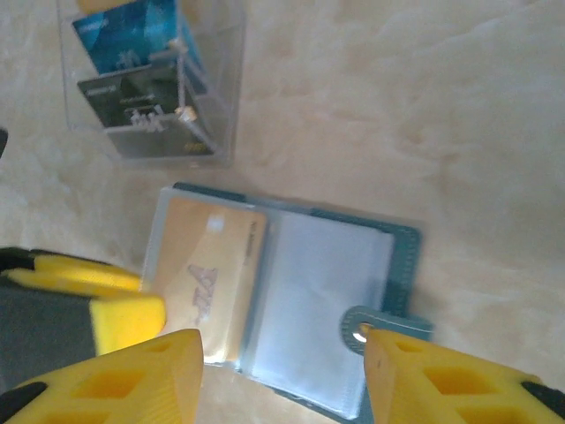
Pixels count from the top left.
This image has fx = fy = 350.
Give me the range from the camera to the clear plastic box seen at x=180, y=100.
Close to 193 mm.
